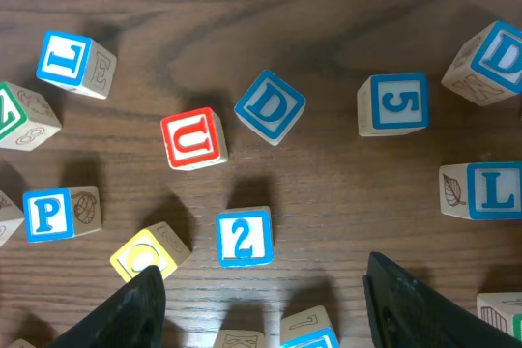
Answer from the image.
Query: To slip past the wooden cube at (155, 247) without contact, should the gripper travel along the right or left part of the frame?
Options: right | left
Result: right
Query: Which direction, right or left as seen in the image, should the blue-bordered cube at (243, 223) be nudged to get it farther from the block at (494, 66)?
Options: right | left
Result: left
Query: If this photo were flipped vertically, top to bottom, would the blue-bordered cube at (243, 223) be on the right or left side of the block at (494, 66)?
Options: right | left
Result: left
